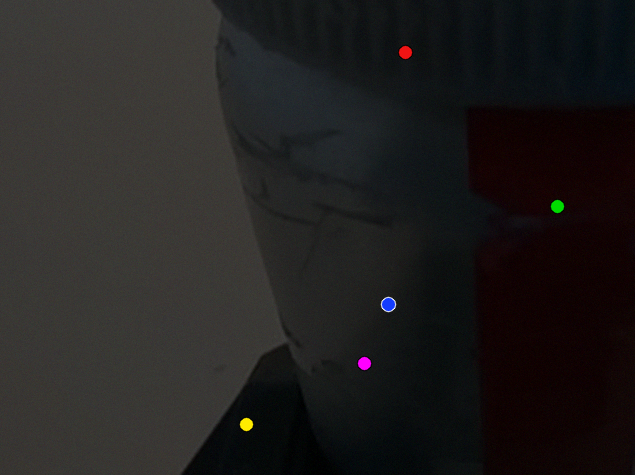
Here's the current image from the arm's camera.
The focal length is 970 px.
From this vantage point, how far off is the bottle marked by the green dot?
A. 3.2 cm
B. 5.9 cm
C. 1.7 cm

B

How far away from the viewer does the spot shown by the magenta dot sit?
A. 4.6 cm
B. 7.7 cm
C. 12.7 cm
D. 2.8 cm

B

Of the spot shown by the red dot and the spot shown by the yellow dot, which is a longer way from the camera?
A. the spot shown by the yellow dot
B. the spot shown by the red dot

A

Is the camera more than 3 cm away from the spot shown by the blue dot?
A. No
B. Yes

B

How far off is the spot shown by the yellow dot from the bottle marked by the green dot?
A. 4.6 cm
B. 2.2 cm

A

